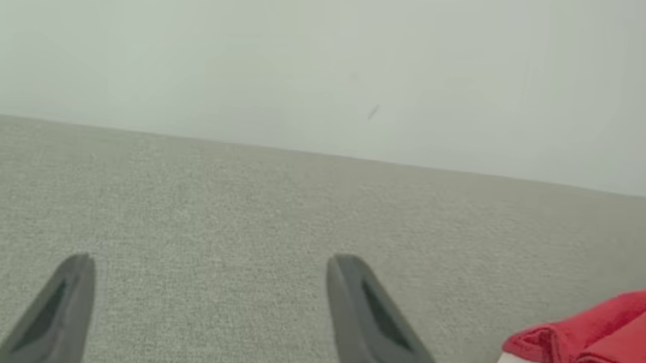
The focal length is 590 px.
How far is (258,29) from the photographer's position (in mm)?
557

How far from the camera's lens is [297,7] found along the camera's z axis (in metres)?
0.561

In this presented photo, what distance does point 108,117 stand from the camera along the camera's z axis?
540mm

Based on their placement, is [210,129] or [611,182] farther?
[611,182]

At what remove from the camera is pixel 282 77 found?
58.5cm

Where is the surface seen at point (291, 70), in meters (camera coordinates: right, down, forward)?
(-0.033, -0.108, 0.585)

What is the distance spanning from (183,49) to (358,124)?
20.0cm

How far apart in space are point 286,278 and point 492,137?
18.42 inches

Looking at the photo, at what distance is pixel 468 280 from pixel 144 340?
18.6 cm

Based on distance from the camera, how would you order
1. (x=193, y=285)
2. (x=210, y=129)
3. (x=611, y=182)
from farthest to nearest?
1. (x=611, y=182)
2. (x=210, y=129)
3. (x=193, y=285)

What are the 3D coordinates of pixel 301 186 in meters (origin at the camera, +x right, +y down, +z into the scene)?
(-0.015, 0.003, 0.387)

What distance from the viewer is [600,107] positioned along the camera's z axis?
2.375ft

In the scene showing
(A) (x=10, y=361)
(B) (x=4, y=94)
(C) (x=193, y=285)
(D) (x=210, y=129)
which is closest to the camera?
(A) (x=10, y=361)

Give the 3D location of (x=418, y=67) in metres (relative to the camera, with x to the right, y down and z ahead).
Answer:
(0.092, -0.113, 0.629)

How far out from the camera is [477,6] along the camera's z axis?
621 mm

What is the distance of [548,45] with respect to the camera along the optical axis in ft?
2.188

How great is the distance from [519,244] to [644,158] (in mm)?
466

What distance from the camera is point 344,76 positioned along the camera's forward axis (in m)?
0.606

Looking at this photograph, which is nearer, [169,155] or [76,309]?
[76,309]

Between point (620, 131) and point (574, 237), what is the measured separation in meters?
0.369

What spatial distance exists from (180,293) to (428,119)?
1.501 ft

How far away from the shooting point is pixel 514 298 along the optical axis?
0.329m

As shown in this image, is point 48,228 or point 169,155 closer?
point 48,228
